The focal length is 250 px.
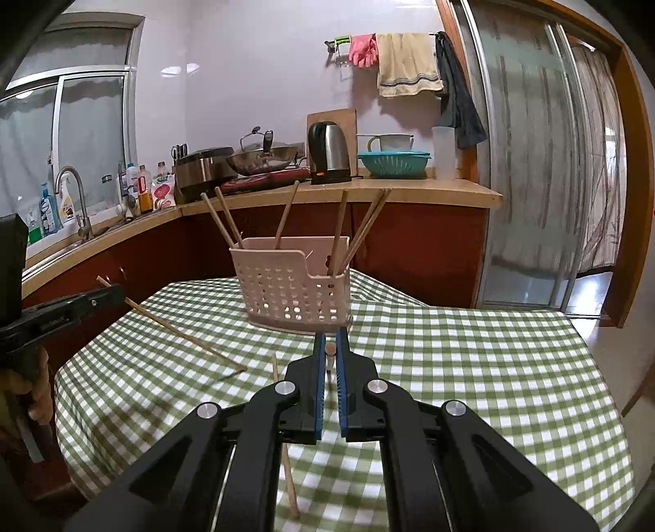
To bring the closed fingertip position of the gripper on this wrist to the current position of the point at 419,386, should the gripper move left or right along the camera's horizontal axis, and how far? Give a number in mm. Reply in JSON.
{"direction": "right", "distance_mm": 113}

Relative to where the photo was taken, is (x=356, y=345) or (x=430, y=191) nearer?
(x=356, y=345)

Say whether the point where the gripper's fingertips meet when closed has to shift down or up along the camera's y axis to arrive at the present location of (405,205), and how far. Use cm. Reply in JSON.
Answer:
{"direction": "up", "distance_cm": 22.2}

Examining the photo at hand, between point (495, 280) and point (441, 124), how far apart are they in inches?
40.68

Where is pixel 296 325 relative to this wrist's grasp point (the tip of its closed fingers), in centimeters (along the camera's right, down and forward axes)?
(-5.5, 4.4, 27.2)

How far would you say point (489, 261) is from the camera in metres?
1.322

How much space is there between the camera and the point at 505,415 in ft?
0.683

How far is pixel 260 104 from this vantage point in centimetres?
114.2

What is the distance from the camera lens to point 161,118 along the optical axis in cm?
113.2

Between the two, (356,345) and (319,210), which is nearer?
(356,345)

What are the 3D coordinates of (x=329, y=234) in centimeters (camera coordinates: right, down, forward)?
(0.1, -12.2, 73.2)

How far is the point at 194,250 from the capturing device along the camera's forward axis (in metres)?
0.973

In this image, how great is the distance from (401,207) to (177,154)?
1.184 m

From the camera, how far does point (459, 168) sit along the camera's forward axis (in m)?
0.950

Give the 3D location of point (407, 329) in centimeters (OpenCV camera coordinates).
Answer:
(12.8, 8.7, 38.9)

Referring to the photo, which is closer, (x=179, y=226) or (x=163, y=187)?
(x=179, y=226)

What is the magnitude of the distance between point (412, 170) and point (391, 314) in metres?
0.657

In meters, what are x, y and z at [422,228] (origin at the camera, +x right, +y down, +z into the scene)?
(0.249, -0.127, 0.632)

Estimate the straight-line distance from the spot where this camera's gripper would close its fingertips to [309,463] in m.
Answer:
0.170

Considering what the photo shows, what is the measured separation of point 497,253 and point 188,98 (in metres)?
2.343

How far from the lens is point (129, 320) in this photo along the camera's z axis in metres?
0.463

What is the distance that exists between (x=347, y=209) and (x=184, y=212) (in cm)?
68.8

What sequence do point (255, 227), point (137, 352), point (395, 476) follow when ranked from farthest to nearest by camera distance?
1. point (255, 227)
2. point (137, 352)
3. point (395, 476)

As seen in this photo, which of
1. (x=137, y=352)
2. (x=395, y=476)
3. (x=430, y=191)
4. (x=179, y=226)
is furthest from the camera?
(x=179, y=226)

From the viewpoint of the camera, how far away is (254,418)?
0.202 ft

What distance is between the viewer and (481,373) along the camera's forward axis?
277 millimetres

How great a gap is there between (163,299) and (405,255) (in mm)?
674
